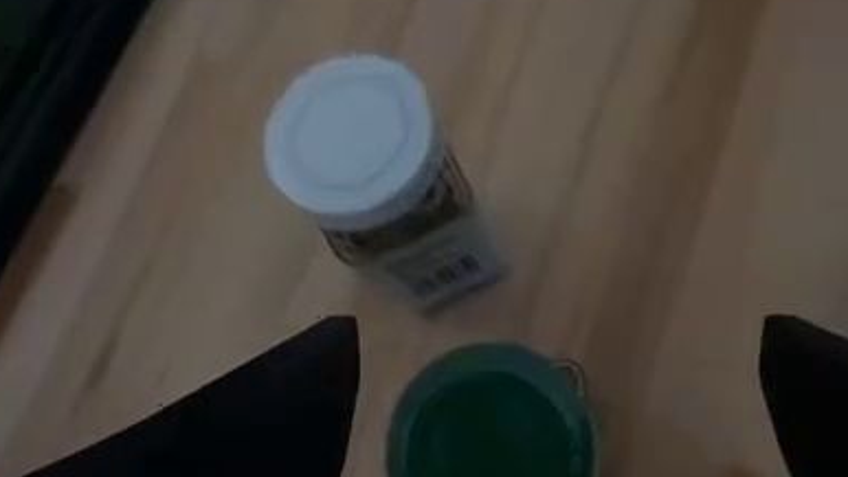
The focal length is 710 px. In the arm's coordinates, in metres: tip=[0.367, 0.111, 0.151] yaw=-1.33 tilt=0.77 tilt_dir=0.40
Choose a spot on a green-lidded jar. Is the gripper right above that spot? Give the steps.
Green-lidded jar: pixel (493, 447)
Going straight down, the gripper lands at: (582, 401)
Error right in the image ≈ -0.019 m
Error up in the image ≈ -0.009 m
Image right, in the arm's axes = (cos(yaw), sin(yaw)) = (cos(-1.33), sin(-1.33)) = (0.238, -0.971)
Image up, in the arm's axes = (-sin(yaw), cos(yaw)) = (0.971, 0.238)
Move = error right * image right + error up * image up = -0.019 * (0.238, -0.971) + (-0.009) * (0.971, 0.238) = (-0.013, 0.016) m
Goal = tip + move = (0.367, 0.111) + (-0.013, 0.016) = (0.354, 0.127) m
Length of the move = sqrt((-0.013)^2 + 0.016^2) = 0.021 m
Lined up (within 0.02 m)? 0.021 >= 0.02, so no
